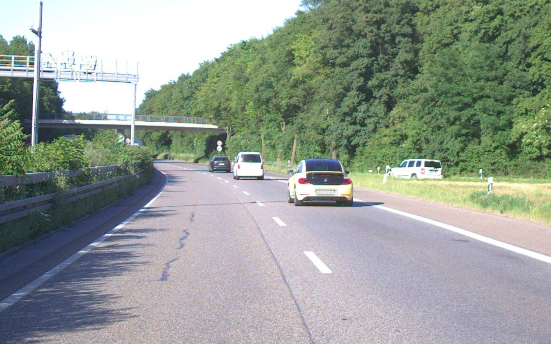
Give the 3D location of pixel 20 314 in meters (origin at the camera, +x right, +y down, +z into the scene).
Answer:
(-2.47, 1.37, 12.93)

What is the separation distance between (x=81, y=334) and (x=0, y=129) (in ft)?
41.2

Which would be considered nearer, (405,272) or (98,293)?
(98,293)

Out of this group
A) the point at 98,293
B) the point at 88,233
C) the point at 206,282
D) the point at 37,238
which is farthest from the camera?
the point at 88,233

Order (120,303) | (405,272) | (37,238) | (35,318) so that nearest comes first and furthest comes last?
(35,318) < (120,303) < (405,272) < (37,238)

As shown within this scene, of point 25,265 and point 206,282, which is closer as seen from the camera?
point 206,282

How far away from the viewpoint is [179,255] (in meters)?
20.3

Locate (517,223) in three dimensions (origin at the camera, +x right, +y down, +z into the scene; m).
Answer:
(5.58, 1.18, 30.82)

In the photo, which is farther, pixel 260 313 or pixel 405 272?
pixel 405 272

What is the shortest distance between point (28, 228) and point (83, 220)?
6.95 meters

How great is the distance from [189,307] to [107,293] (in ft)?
5.30

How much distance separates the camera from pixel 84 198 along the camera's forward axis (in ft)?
94.2

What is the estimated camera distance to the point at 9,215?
20.9m

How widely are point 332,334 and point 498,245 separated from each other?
12822 mm

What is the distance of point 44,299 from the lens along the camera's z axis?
14039mm

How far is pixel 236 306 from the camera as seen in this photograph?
536 inches

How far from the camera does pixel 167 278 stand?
1661 centimetres

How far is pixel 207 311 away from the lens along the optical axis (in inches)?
518

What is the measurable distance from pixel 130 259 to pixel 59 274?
251 cm

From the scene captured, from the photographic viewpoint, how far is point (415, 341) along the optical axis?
11.2m

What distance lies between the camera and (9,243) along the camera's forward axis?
19.4m

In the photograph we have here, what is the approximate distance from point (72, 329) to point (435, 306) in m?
4.05

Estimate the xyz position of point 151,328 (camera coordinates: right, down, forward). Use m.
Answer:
(-1.10, 1.38, 11.87)
